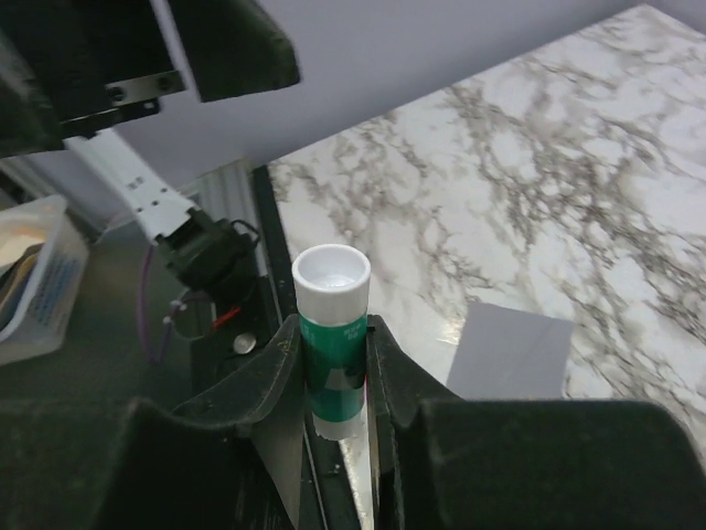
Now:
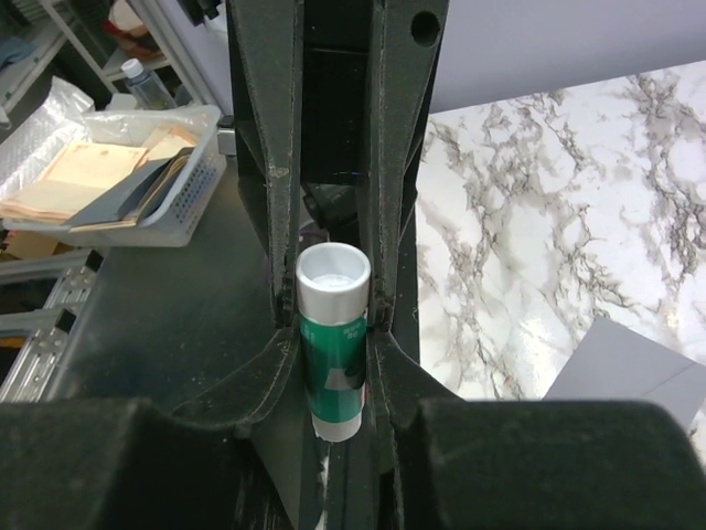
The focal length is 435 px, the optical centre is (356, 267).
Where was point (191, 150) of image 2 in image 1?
[40, 247]
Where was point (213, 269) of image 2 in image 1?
[96, 365]
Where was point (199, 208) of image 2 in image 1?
[65, 304]
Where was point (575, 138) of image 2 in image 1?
[414, 150]
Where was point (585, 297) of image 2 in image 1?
[456, 289]
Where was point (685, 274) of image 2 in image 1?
[529, 245]
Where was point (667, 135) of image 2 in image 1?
[486, 131]
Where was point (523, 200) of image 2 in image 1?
[384, 215]
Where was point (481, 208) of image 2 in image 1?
[349, 231]
